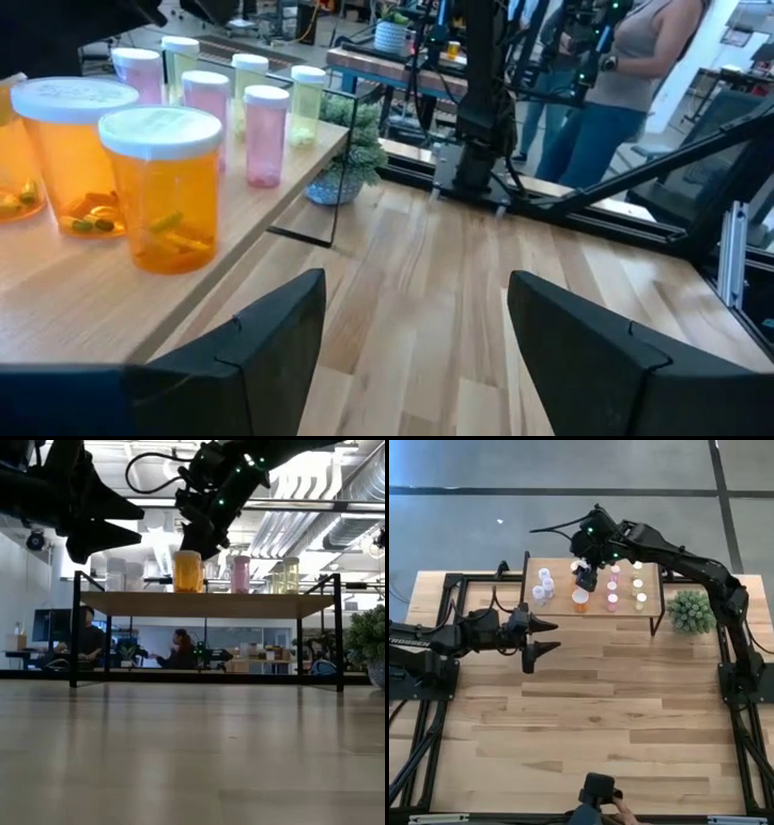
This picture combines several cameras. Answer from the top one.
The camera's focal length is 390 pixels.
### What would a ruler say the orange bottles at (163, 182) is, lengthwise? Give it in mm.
Somewhere around 74 mm.

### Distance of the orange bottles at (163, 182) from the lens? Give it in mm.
That's 156 mm.

